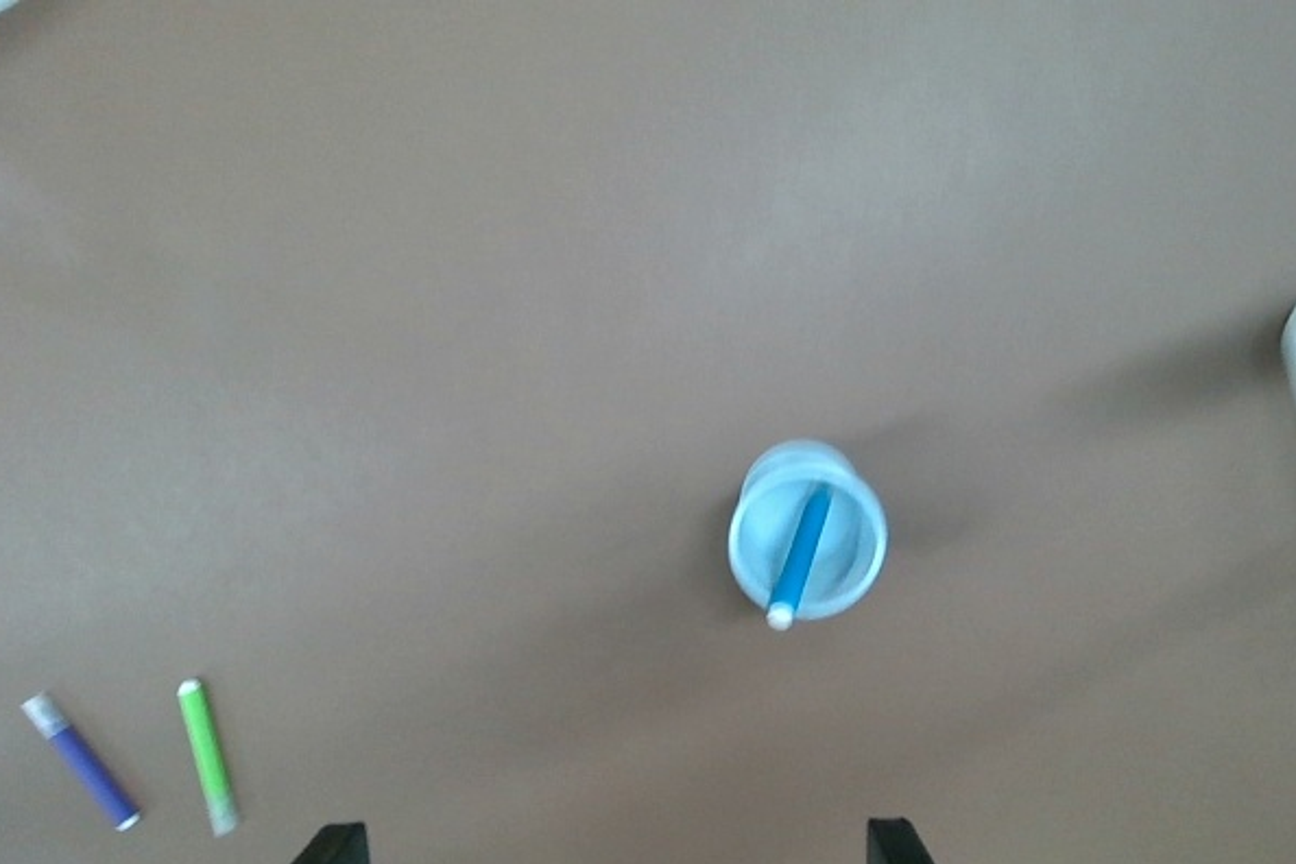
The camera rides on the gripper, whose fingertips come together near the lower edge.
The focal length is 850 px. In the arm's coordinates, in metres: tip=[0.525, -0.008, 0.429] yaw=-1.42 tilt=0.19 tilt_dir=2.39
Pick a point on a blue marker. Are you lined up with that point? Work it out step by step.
Blue marker: pixel (788, 590)
Going straight down, the gripper lands at: (745, 468)
Error right in the picture ≈ 0.031 m
Error up in the picture ≈ -0.056 m
Picture right, in the arm's axes = (cos(yaw), sin(yaw)) = (cos(-1.42), sin(-1.42)) = (0.150, -0.989)
Picture up, in the arm's axes = (-sin(yaw), cos(yaw)) = (0.989, 0.150)
Move = error right · picture right + error up · picture up = 0.031 · (0.150, -0.989) + (-0.056) · (0.989, 0.150) = (-0.051, -0.039) m
Target = tip + move = (0.525, -0.008) + (-0.051, -0.039) = (0.474, -0.047) m
Distance to move = √((-0.051)² + (-0.039)²) = 0.064 m
Lined up (within 0.02 m)? 0.064 ≥ 0.02, so no
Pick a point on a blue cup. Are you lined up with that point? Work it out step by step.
Blue cup: pixel (804, 500)
Going straight down, the gripper lands at: (745, 468)
Error right in the picture ≈ 0.041 m
Error up in the picture ≈ -0.019 m
Picture right, in the arm's axes = (cos(yaw), sin(yaw)) = (cos(-1.42), sin(-1.42)) = (0.150, -0.989)
Picture up, in the arm's axes = (-sin(yaw), cos(yaw)) = (0.989, 0.150)
Move = error right · picture right + error up · picture up = 0.041 · (0.150, -0.989) + (-0.019) · (0.989, 0.150) = (-0.013, -0.043) m
Target = tip + move = (0.525, -0.008) + (-0.013, -0.043) = (0.512, -0.051) m
Distance to move = √((-0.013)² + (-0.043)²) = 0.045 m
Lined up (within 0.02 m)? 0.045 ≥ 0.02, so no
